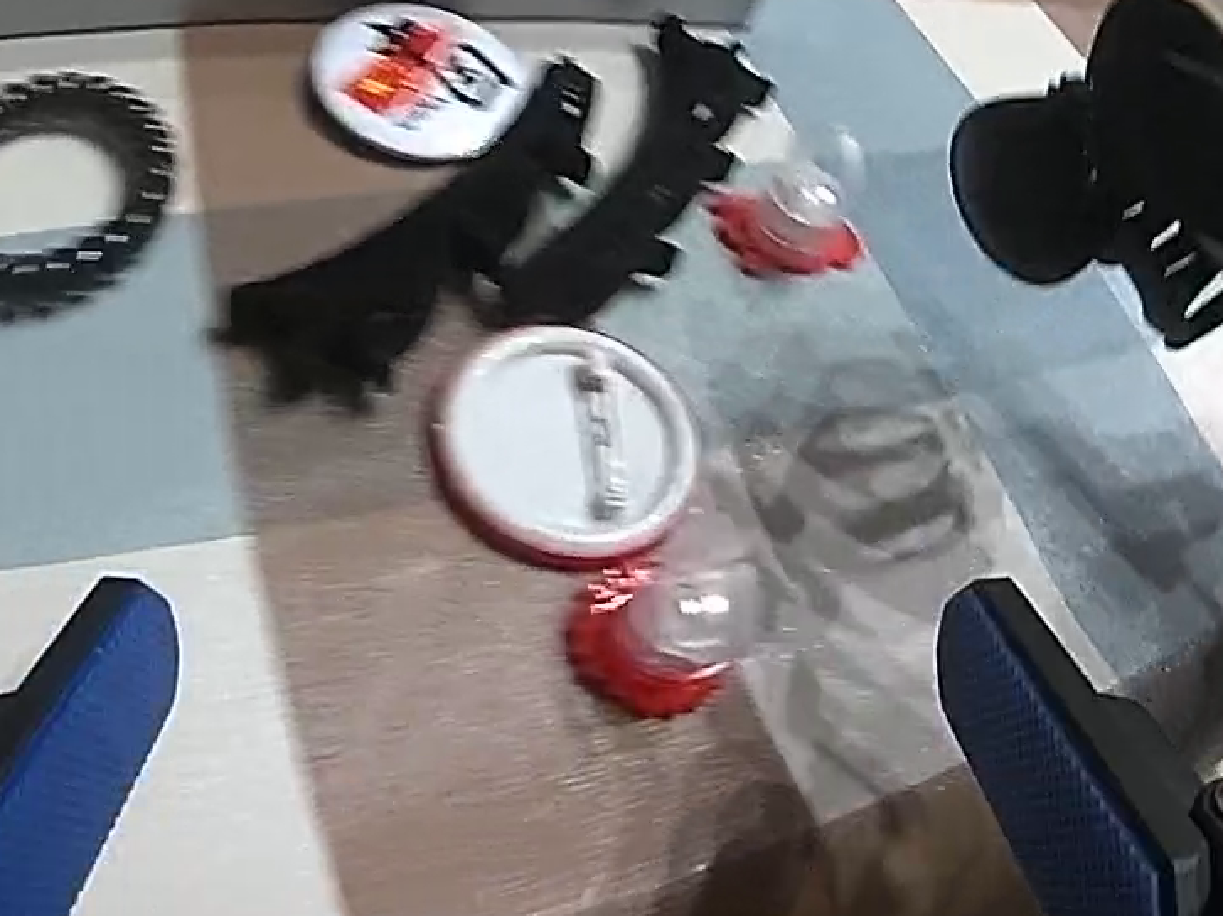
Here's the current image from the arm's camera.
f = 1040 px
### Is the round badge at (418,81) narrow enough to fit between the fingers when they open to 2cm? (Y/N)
N

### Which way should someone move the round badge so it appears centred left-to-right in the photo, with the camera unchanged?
right

